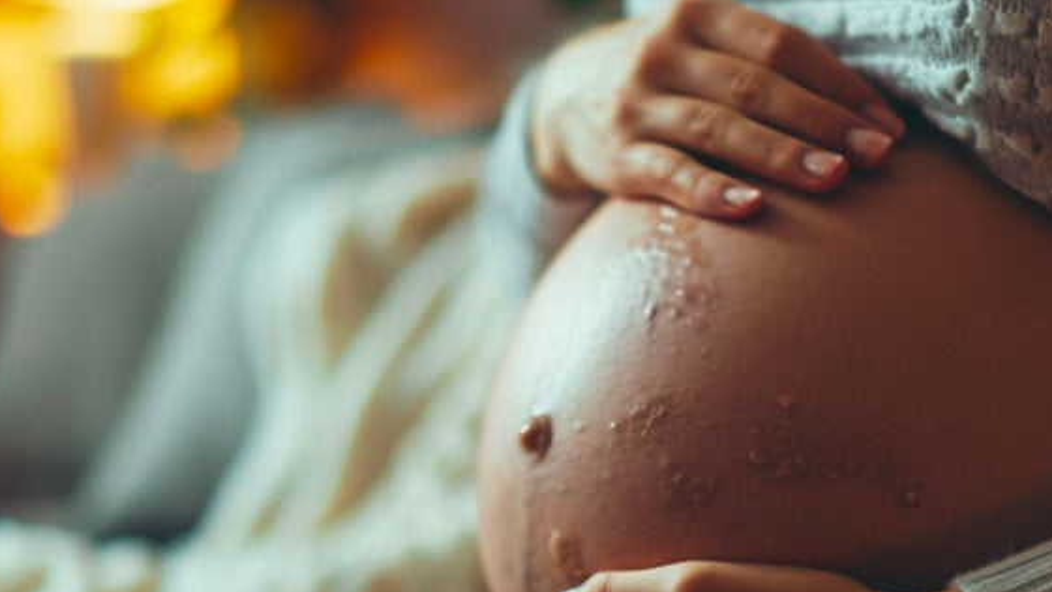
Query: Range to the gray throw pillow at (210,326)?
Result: Roughly 1.72 meters from the viewpoint.
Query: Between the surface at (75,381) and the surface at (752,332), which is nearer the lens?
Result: That's the surface at (752,332).
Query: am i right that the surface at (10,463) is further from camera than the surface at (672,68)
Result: yep
